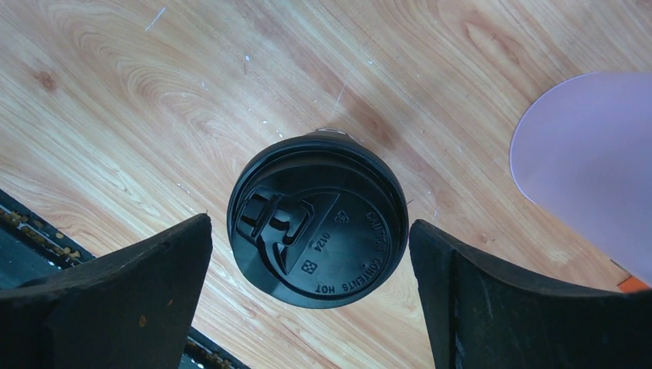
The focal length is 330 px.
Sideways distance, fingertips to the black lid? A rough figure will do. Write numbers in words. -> Four millimetres to the right.
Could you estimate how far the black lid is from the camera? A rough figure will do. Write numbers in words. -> One hundred forty-one millimetres.
